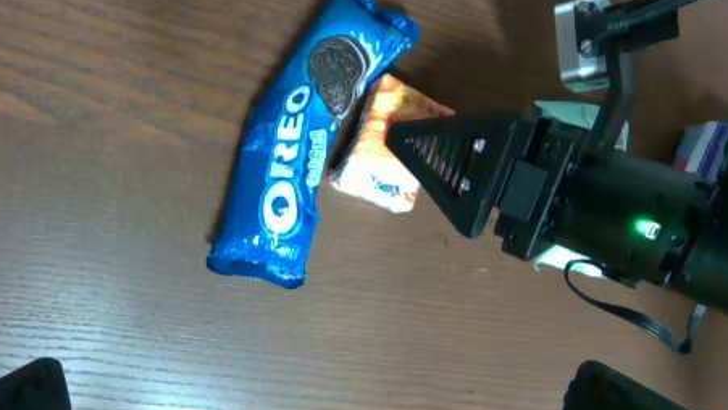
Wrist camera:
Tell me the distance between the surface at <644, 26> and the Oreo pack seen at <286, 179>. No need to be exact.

19 cm or so.

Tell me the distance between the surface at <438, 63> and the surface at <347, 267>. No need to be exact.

15 cm or so.

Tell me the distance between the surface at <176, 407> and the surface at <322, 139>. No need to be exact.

19 cm or so.

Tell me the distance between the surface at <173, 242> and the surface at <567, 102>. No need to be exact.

28 cm or so.

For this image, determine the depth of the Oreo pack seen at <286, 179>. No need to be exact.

Maybe 30 cm.

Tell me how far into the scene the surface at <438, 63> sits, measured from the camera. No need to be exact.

About 36 cm from the camera.

